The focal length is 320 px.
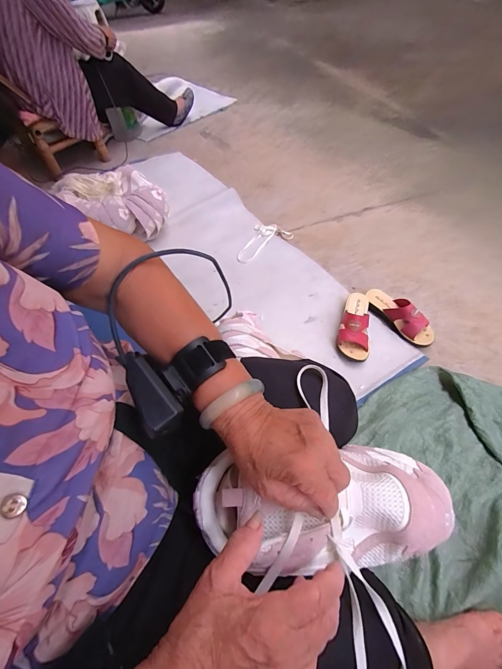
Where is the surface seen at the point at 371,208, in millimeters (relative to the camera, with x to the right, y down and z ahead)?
(489, -514, 1282)

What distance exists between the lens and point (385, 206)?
1.292 meters

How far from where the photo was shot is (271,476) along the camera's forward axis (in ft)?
0.815

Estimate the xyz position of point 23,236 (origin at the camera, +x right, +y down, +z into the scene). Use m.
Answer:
(-0.153, -0.066, 0.214)

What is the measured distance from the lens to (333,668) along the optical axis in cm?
28.8

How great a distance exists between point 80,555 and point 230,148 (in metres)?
1.846

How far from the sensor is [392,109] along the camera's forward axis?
1904mm

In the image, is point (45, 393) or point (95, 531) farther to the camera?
point (95, 531)

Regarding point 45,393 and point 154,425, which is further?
point 154,425

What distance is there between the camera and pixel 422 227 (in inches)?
47.95

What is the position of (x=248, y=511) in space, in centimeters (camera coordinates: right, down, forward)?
(-0.2, 16.2, 29.0)

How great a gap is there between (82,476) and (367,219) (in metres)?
1.285

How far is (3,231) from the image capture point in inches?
7.98

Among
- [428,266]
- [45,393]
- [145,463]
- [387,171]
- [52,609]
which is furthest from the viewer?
[387,171]

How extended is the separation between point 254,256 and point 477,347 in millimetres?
759

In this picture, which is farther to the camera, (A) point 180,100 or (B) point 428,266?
(A) point 180,100

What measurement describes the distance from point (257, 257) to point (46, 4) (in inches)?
44.74

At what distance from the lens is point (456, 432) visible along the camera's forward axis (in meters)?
0.747

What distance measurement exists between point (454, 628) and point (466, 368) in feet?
1.893

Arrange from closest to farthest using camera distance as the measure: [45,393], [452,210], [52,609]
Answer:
[45,393], [52,609], [452,210]

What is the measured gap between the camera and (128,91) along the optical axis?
1.523 meters

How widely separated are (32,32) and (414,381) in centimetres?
173.0

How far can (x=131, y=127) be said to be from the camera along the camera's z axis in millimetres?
1704
